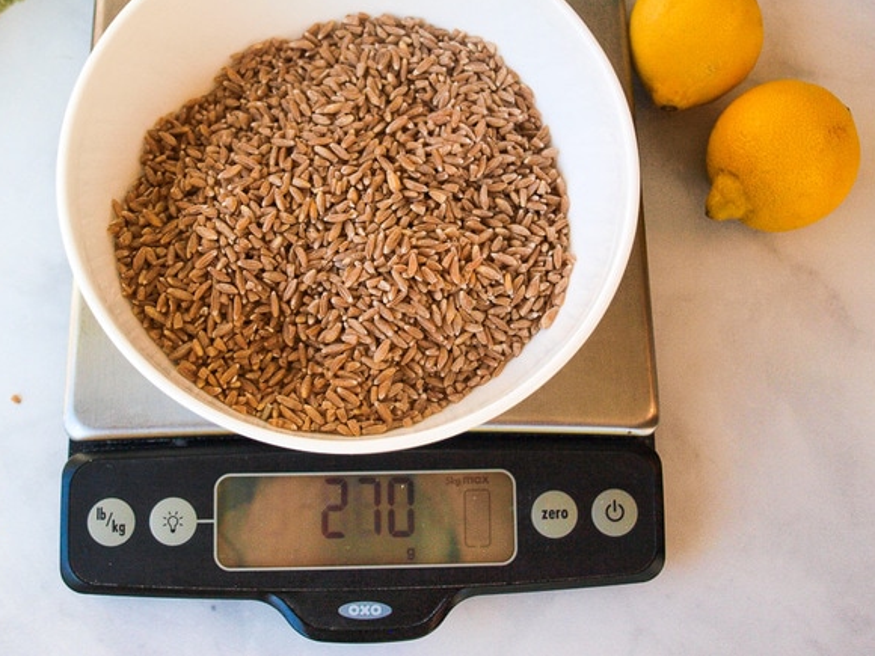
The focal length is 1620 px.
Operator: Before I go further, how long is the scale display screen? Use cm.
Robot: 8.9 centimetres
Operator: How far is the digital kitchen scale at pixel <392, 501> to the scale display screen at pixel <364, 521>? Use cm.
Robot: 1.0 centimetres
